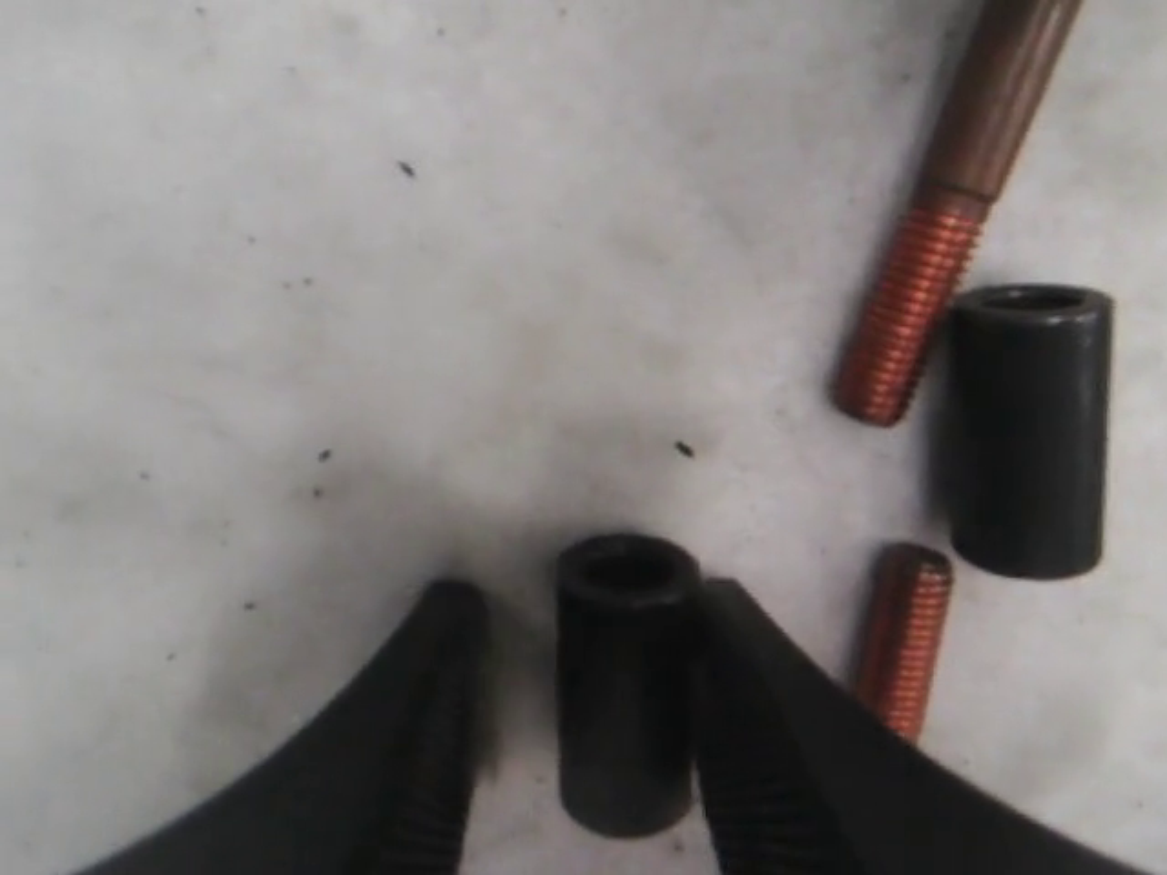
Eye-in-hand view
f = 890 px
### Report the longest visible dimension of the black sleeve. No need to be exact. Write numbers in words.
thirty-eight millimetres

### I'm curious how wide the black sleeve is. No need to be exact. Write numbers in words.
seventeen millimetres

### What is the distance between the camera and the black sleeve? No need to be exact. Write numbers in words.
one hundred six millimetres

